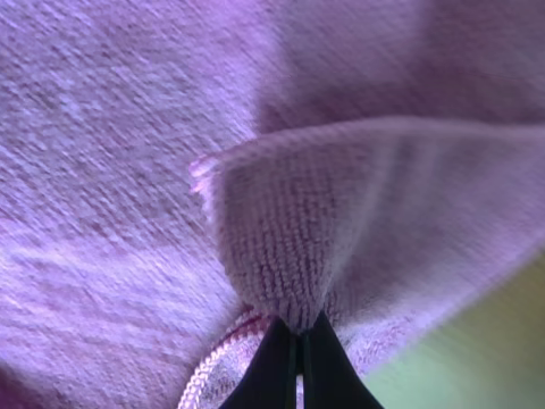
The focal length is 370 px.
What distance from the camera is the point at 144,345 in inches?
5.90

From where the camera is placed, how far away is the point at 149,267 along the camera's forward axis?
0.13 metres

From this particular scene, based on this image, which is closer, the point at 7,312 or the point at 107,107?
the point at 107,107

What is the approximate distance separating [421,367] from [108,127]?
175 millimetres

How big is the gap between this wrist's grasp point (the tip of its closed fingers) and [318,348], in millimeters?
25

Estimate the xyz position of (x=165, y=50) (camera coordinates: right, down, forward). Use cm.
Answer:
(-2.9, -4.2, 10.2)

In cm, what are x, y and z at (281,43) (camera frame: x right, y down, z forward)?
(0.3, -4.6, 10.4)

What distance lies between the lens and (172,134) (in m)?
0.11

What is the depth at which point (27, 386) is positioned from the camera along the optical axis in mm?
151

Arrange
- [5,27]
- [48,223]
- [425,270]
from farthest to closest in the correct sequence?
[425,270], [48,223], [5,27]

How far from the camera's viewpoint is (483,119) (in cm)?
11.9

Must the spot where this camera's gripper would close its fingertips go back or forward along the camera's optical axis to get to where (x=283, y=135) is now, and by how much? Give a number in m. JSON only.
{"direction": "forward", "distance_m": 0.019}

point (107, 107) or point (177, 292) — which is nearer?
point (107, 107)

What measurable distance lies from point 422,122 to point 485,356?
14.0cm

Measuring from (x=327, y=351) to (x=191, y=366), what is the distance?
108 millimetres

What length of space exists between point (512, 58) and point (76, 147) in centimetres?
13.8

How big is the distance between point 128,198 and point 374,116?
83mm

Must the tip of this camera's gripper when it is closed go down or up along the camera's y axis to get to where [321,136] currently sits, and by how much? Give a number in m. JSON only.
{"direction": "up", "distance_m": 0.055}

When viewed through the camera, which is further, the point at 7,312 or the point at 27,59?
the point at 7,312

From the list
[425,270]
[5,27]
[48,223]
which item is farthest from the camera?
[425,270]

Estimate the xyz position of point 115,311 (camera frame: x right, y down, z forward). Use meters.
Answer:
(-0.058, 0.040, 0.140)

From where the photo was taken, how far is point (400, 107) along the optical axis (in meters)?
0.12

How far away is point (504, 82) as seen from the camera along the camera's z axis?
0.380 ft

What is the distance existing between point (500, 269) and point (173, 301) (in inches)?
5.46

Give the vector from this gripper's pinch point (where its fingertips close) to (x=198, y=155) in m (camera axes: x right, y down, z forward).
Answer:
(-0.028, -0.050, 0.022)

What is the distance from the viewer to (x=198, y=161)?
0.12 metres

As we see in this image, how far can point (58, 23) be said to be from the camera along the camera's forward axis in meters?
0.10
